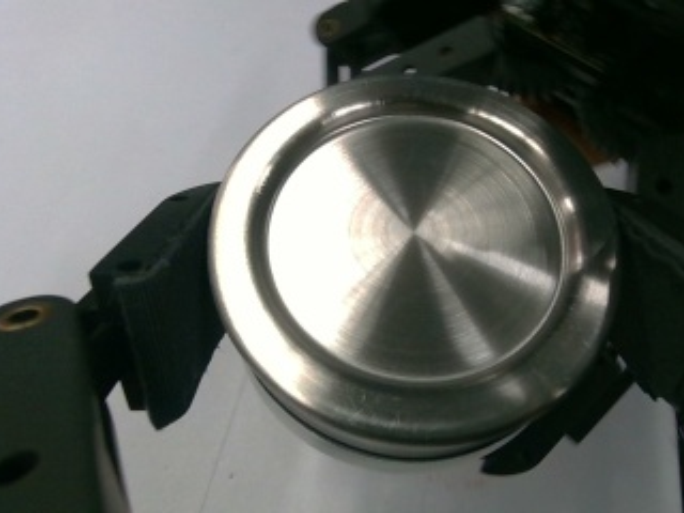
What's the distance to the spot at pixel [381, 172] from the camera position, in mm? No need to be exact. 87 mm
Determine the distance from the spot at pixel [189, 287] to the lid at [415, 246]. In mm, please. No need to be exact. 41 mm
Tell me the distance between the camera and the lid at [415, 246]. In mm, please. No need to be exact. 82 mm
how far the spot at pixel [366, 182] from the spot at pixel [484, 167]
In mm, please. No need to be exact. 23 mm
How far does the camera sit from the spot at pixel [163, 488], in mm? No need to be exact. 205 mm
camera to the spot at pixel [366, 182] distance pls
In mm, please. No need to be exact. 87 mm
